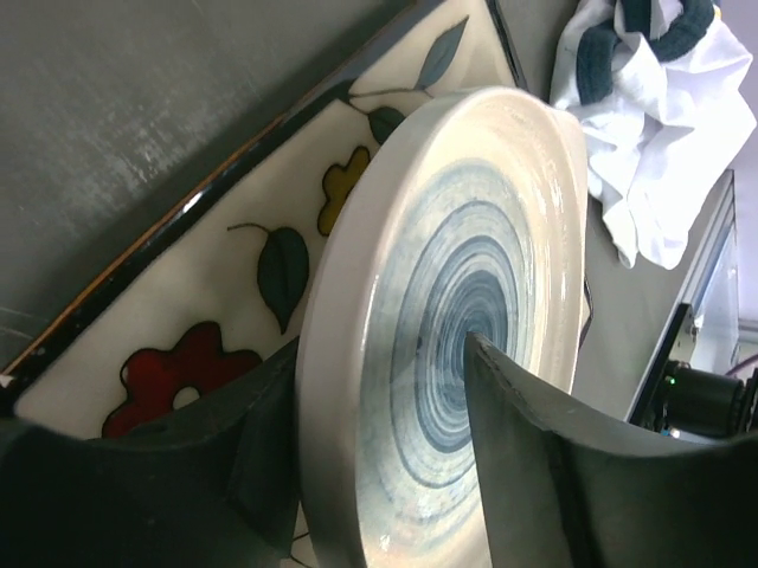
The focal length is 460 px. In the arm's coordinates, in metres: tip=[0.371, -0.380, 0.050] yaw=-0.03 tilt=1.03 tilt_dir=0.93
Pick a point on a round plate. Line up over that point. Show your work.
Round plate: pixel (456, 239)
Spot straight below the gripper: (388, 344)
Gap right in the image ≈ 0.026 m
Gap up in the image ≈ 0.034 m
Image right, in the arm's axes = (cos(yaw), sin(yaw)) = (cos(-0.03), sin(-0.03)) = (1.000, -0.030)
Image up, in the arm's axes = (-sin(yaw), cos(yaw)) = (0.030, 1.000)
Move = gap right × image right + gap up × image up = 0.026 × (1.000, -0.030) + 0.034 × (0.030, 1.000) = (0.027, 0.033) m
New position = tip + move = (0.371, -0.380) + (0.027, 0.033) = (0.398, -0.347) m
Length of the move = √(0.027² + 0.033²) = 0.043 m
Lined up before moving (within 0.02 m)? 0.043 ≥ 0.02, so no
